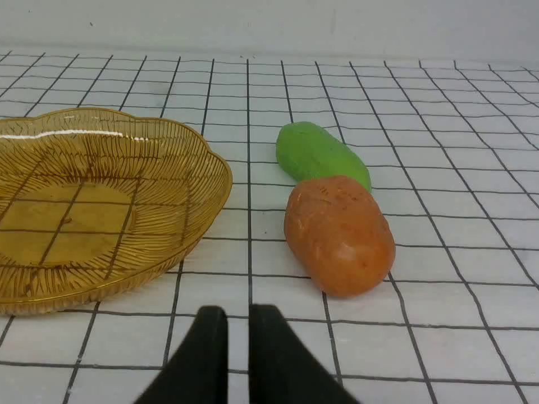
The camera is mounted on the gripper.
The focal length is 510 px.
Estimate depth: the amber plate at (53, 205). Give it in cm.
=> 41.2 cm
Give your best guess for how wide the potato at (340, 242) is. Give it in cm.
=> 6.2 cm
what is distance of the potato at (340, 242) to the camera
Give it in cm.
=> 30.2 cm
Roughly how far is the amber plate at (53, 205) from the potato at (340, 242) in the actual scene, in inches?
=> 9.2 in
